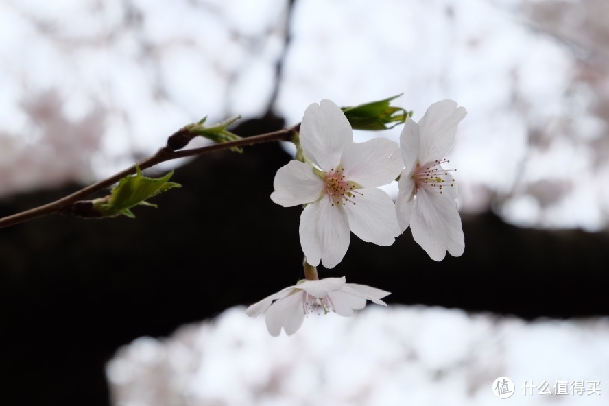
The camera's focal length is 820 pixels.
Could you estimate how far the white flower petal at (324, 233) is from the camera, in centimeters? 17.6 cm.
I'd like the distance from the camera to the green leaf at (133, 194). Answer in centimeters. 18.1 cm.
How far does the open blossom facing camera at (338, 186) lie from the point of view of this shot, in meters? 0.184 m.
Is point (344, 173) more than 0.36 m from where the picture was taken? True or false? False.
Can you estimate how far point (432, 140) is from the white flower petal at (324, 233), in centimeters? 3.3 cm.
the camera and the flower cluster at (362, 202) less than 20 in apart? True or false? True.
